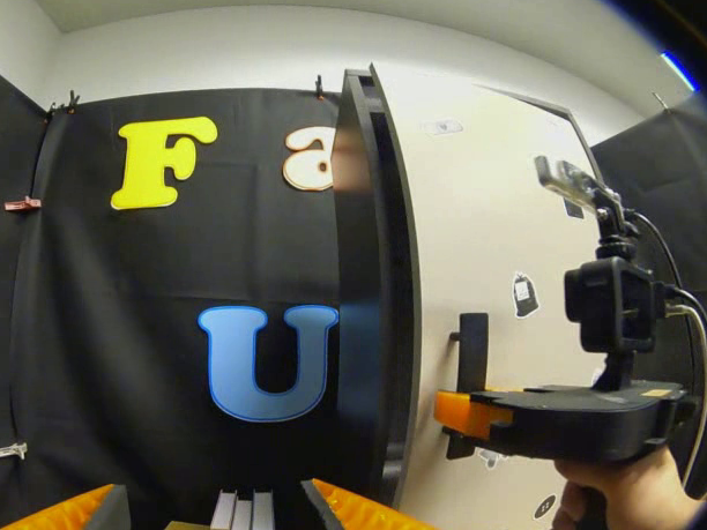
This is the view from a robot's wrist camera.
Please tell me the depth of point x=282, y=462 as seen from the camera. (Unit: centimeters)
77.1 cm
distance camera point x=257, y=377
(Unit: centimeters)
80.5 cm
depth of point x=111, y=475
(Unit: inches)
25.4 in
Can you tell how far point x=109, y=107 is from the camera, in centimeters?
88.9 cm
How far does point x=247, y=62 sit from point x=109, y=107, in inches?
19.8 in
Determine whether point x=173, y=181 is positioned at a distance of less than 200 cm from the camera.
Yes
